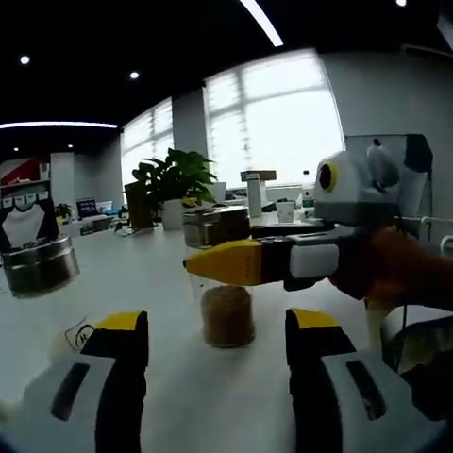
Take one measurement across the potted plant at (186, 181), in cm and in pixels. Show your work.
True span ≈ 29.8 cm
Edge pixels: (148, 200), (209, 171)
Span in the image = √((209 - 148)² + (200 - 171)²) = 68 px
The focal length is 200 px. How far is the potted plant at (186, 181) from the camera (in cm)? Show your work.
Depth = focal length · true span / span in the image = 200 · 29.8 / 68 = 87.6 cm
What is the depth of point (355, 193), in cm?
12.2
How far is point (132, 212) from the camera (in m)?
0.983
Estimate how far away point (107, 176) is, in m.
4.113
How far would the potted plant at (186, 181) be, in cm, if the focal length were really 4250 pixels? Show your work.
Depth = focal length · true span / span in the image = 4250 · 29.8 / 68 = 1862.5 cm
